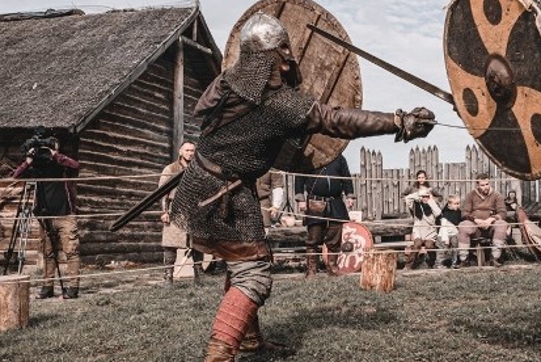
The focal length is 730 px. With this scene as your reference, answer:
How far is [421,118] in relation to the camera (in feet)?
11.4

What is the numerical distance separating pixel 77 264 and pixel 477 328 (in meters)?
5.22

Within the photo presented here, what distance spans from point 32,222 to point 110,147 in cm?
250

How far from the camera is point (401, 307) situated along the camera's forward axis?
18.7 feet

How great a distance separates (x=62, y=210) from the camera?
8.12m

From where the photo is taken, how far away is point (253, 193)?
391cm

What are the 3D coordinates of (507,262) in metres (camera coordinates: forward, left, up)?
(9.73, -3.22, -1.12)

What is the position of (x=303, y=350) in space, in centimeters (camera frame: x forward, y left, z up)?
(426, -19, -96)

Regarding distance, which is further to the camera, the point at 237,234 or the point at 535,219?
the point at 535,219

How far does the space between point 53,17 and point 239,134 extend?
13.9 meters

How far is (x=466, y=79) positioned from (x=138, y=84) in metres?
11.5

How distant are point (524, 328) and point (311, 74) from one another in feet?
7.07

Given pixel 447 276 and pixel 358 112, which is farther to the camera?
pixel 447 276

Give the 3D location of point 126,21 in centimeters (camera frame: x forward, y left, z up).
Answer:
(1513, 287, 322)

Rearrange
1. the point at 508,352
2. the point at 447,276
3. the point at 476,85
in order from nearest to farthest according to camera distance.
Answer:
the point at 476,85
the point at 508,352
the point at 447,276

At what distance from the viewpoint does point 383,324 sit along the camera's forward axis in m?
4.98

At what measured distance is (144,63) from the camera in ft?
42.4

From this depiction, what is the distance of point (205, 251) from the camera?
3860mm

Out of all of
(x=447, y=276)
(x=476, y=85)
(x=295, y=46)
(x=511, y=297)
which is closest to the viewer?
(x=476, y=85)

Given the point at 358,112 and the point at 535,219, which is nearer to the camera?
the point at 358,112

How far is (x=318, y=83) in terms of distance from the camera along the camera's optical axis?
4.89 m

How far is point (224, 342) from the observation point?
143 inches

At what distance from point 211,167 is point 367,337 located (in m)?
1.52
